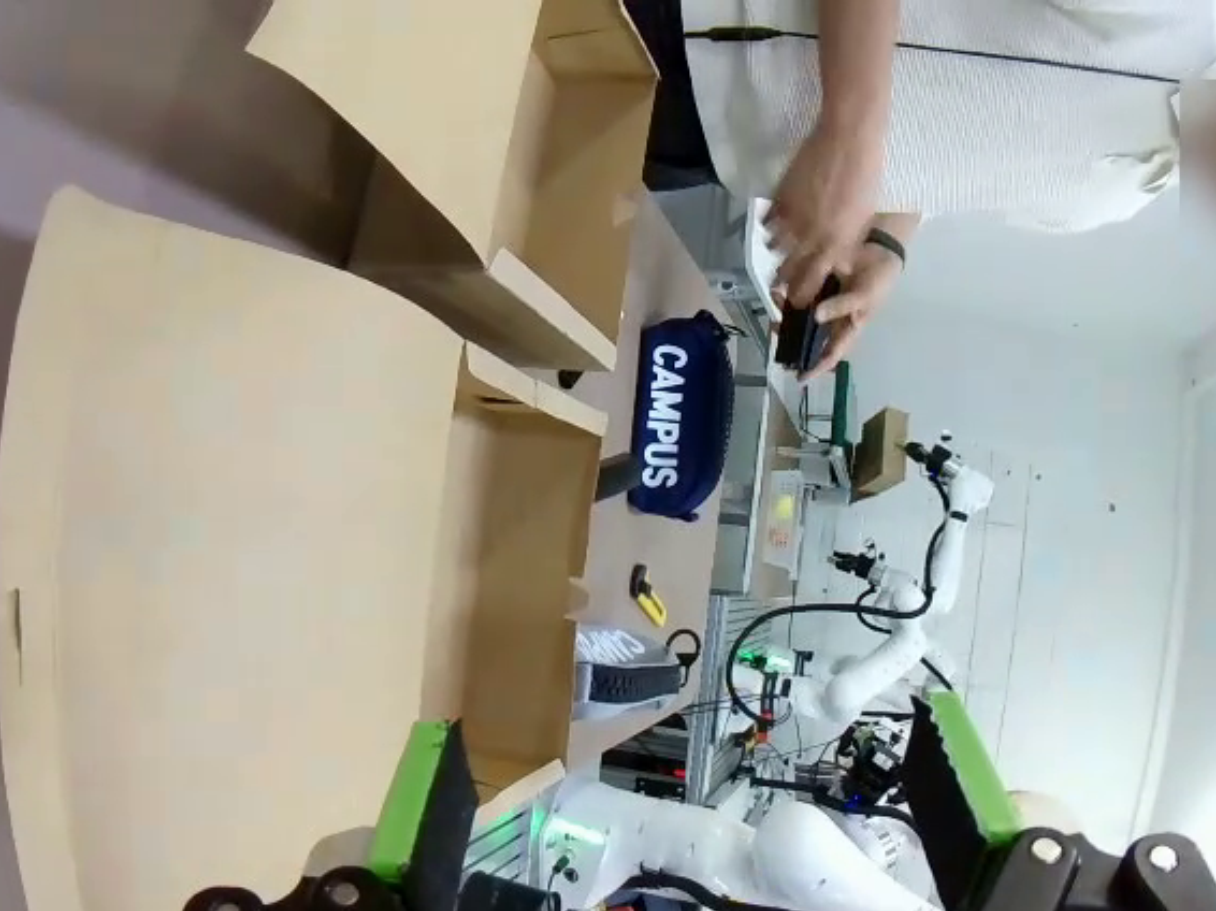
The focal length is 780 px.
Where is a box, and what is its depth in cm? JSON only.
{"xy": [505, 108], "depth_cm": 33.1}
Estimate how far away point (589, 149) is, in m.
0.53
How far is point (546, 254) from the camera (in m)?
0.53
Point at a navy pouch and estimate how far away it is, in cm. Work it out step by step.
Position in the image: (682, 417)
Edges: (673, 517), (692, 316)
Span in pixels = sqrt((692 - 673)^2 + (517 - 316)^2) = 202 px
Real span ≈ 21.4 cm
Depth = focal length * real span / span in pixels = 780 * 21.4 / 202 = 82.6 cm
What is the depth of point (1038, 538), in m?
3.14
